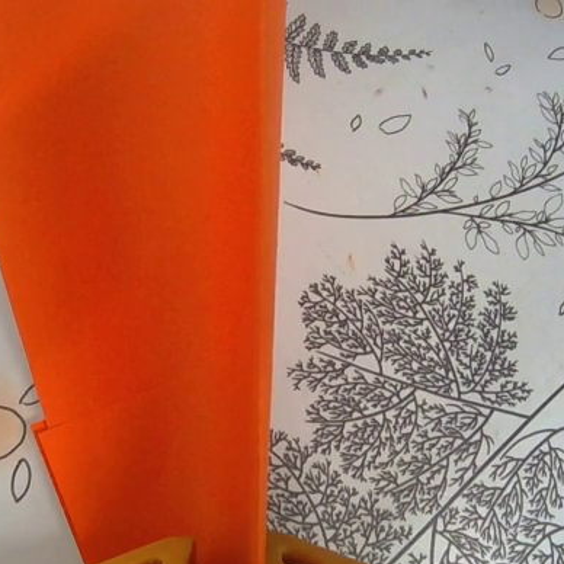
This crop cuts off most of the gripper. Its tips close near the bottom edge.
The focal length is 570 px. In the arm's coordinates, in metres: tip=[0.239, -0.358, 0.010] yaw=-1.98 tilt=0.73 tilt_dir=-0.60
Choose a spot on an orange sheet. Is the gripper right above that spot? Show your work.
Orange sheet: pixel (121, 119)
Spot straight below the gripper: (222, 562)
Offset right in the image ≈ -0.018 m
Offset up in the image ≈ 0.079 m
Image right, in the arm's axes = (cos(yaw), sin(yaw)) = (cos(-1.98), sin(-1.98)) = (-0.398, -0.917)
Image up, in the arm's axes = (-sin(yaw), cos(yaw)) = (0.917, -0.398)
Move = offset right * image right + offset up * image up = -0.018 * (-0.398, -0.917) + 0.079 * (0.917, -0.398) = (0.080, -0.015) m
New position = tip + move = (0.239, -0.358) + (0.080, -0.015) = (0.319, -0.373) m
Length of the move = sqrt(0.080^2 + (-0.015)^2) = 0.081 m
Lined up (within 0.02 m)? 0.081 >= 0.02, so no
